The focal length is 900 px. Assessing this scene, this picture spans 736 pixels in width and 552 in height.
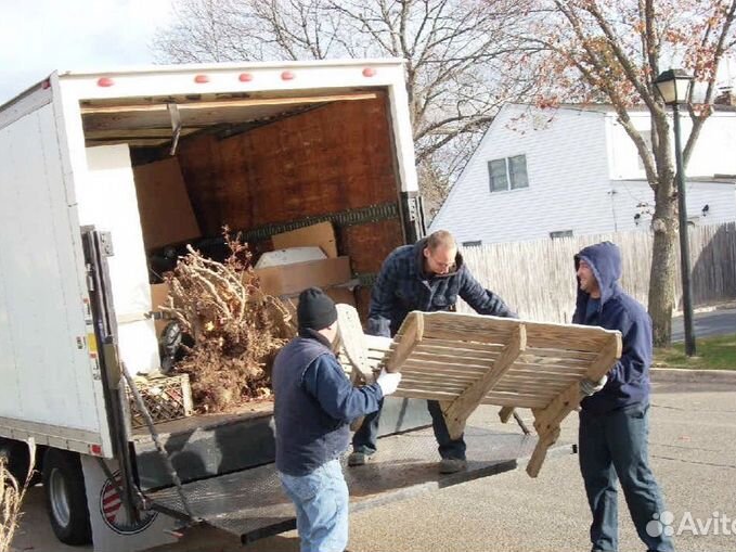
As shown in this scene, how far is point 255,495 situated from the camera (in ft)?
16.7

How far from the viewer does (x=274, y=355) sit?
6647mm

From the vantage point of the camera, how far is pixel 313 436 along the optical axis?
4.20 meters

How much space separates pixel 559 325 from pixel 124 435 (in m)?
2.56

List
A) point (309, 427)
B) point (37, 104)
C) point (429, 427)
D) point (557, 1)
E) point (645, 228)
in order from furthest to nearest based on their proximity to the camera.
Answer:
point (645, 228), point (557, 1), point (429, 427), point (37, 104), point (309, 427)

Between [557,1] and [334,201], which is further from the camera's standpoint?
[557,1]

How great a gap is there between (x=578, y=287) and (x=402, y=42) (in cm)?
1797

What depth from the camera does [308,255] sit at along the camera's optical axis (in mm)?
7384

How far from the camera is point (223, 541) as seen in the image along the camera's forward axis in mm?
6617

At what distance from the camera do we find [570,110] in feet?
86.4

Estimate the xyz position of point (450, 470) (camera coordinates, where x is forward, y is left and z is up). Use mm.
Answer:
(5229, -481, -1132)

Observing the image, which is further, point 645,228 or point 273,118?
point 645,228

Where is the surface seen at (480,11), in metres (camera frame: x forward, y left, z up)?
(17.81, -2.24, 5.26)

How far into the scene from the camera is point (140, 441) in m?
5.20

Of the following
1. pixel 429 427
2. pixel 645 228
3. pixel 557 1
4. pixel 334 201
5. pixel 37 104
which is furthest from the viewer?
pixel 645 228

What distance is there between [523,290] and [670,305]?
17.6ft

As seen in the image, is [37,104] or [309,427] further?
[37,104]

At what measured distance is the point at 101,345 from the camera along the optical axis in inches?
203

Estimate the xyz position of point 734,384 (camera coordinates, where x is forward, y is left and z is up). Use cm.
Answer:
(1162, -476, -141)

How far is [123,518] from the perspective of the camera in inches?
223

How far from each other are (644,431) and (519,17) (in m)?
12.7

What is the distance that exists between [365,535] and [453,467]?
4.45 feet

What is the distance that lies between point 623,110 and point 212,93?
1036 cm
